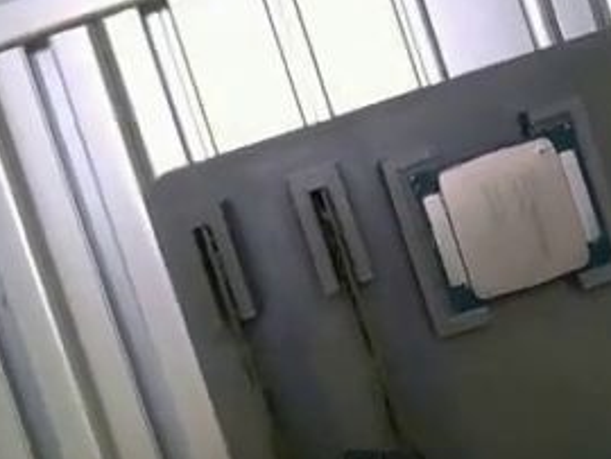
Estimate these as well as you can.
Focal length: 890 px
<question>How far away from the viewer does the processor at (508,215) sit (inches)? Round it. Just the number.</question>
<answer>11</answer>
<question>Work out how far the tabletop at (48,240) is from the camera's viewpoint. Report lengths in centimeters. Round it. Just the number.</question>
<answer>29</answer>
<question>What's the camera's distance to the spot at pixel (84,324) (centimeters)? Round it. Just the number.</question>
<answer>29</answer>
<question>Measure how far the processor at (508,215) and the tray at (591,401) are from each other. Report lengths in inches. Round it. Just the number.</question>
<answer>3</answer>
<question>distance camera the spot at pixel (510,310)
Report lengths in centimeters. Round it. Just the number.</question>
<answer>28</answer>
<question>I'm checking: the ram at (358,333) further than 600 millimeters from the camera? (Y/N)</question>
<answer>N</answer>
